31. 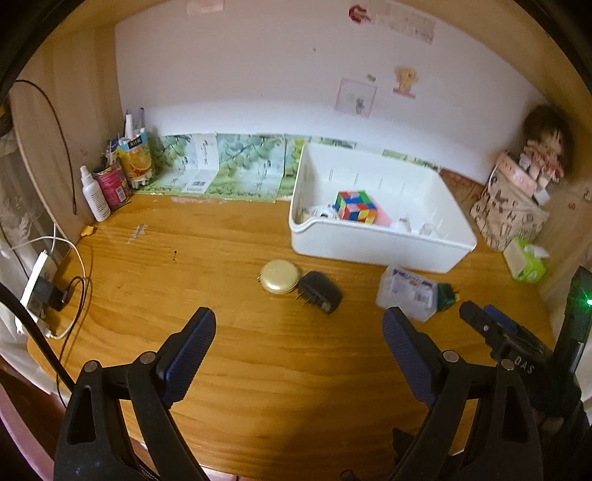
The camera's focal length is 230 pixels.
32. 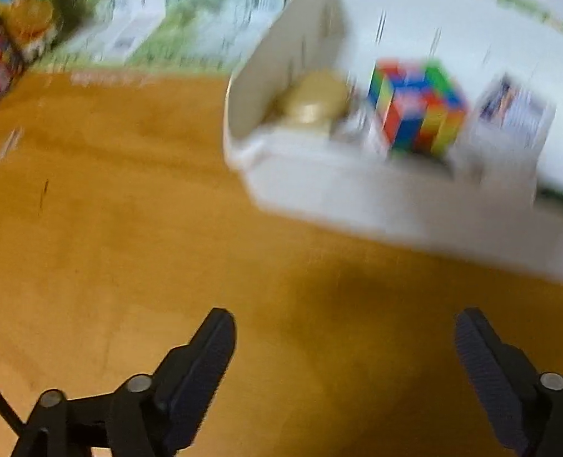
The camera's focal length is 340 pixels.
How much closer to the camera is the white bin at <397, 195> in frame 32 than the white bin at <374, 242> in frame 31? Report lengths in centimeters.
14.3

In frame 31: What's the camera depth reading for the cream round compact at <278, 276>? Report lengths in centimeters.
30.5

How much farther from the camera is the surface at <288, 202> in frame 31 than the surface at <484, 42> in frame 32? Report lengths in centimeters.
17.6

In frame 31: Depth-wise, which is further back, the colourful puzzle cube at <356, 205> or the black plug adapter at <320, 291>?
colourful puzzle cube

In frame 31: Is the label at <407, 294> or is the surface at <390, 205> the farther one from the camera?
surface at <390, 205>

